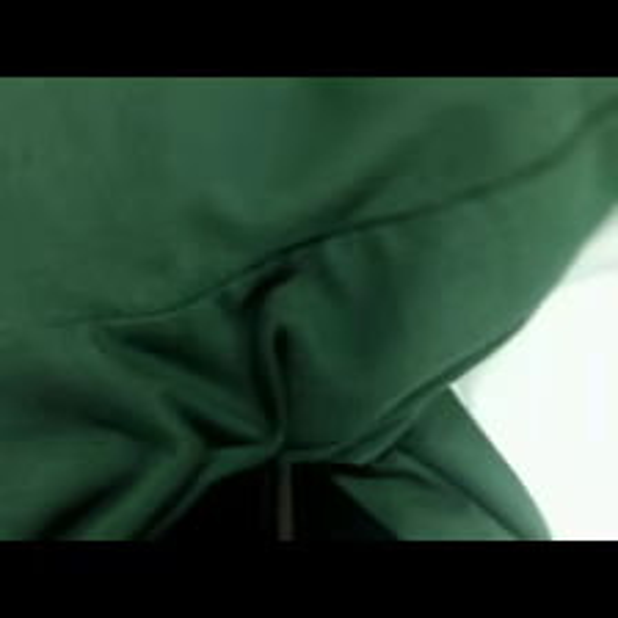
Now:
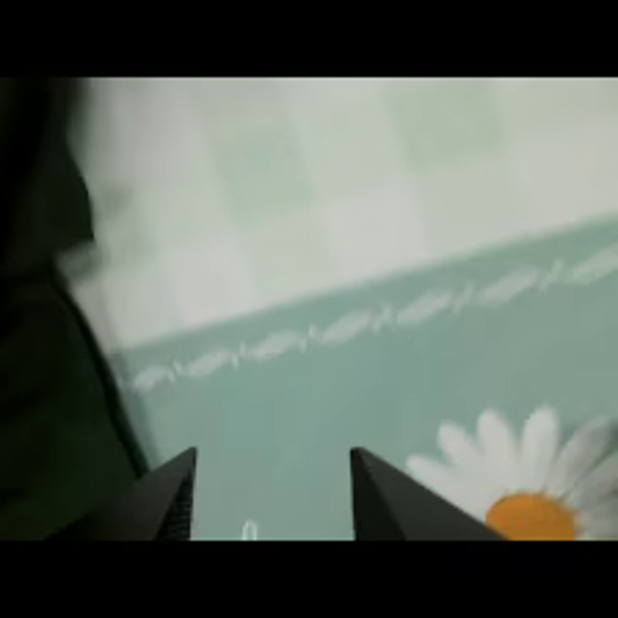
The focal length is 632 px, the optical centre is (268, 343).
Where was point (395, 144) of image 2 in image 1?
out of view
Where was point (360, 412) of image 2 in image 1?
out of view
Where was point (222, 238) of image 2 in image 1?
out of view
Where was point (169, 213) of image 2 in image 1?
out of view
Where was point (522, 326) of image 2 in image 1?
out of view
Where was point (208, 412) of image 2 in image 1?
out of view
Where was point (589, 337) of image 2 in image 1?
out of view
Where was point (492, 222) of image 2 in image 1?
out of view
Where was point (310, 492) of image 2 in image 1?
out of view
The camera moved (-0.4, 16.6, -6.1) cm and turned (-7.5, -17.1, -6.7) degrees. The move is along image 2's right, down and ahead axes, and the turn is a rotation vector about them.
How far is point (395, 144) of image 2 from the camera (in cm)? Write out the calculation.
Match in image 1: out of view, so can't triangulate
Depth: about 27.9 cm
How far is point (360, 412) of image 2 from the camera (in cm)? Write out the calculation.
Match in image 1: out of view, so can't triangulate
Depth: about 31.4 cm
